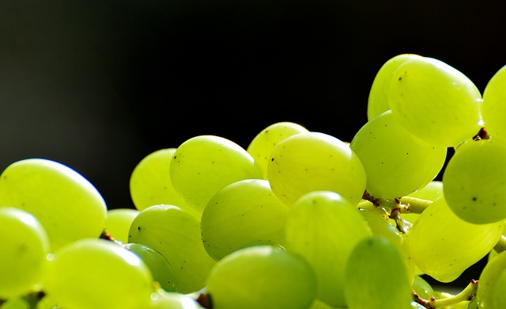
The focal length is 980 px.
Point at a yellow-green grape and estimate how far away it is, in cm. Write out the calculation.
Position in the image: (325, 238)
Edge pixels: (319, 191), (334, 306)
Apparent size = √((334 − 319)² + (306 − 191)²) = 116 px
True size ≈ 2.2 cm
Distance from the camera = focal length × true size ÷ apparent size = 980 × 2.2 ÷ 116 = 18.6 cm
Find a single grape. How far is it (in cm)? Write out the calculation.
Position in the image: (315, 168)
Edge pixels: (268, 163), (364, 172)
Apparent size = √((364 − 268)² + (172 − 163)²) = 96 px
True size ≈ 2.0 cm
Distance from the camera = focal length × true size ÷ apparent size = 980 × 2.0 ÷ 96 = 20.4 cm
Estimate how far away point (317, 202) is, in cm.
17.9
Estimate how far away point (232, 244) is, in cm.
21.2
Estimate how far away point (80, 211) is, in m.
0.196
